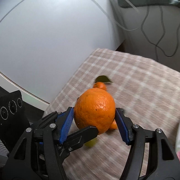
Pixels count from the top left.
- does the large orange located at 94,110 sit closer to the lens than the checked cloth located at 141,86 does
Write 1 for yes and 0 for no.
- 1
- Let me know the depth of pixel 75,124.
- 23.0 cm
- how far apart the large orange located at 94,110 and pixel 98,92
- 2.7 cm
- Which one is closer to the lens, pixel 69,38 or pixel 20,78, in this image?
- pixel 20,78
- what is the distance from camera to pixel 129,34 minus the distance to pixel 163,108
- 28.8 cm
